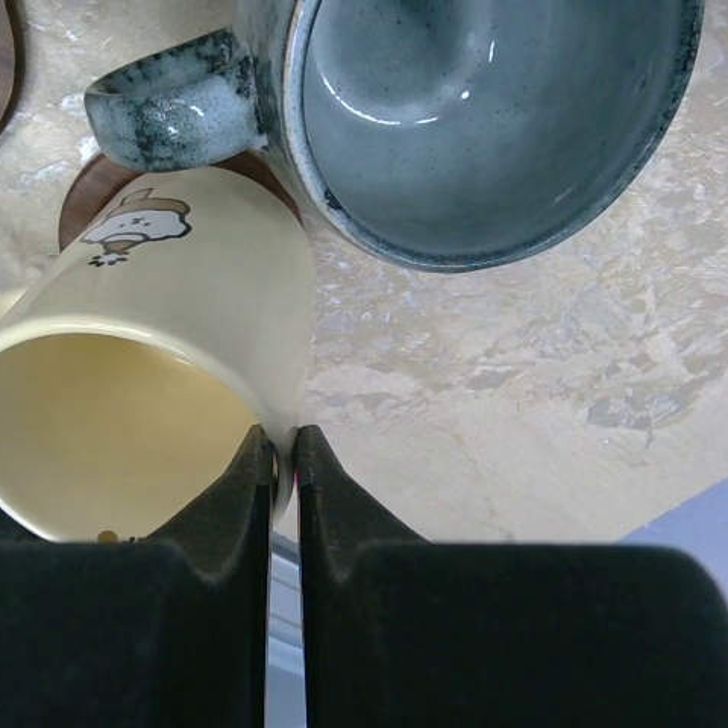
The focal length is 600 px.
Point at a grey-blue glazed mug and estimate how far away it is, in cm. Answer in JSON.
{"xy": [457, 135], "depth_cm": 18.7}
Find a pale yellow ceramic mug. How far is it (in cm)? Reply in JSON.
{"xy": [114, 382], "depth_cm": 18.3}
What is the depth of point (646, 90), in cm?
12.0
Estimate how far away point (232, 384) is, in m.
0.12
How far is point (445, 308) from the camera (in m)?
0.25
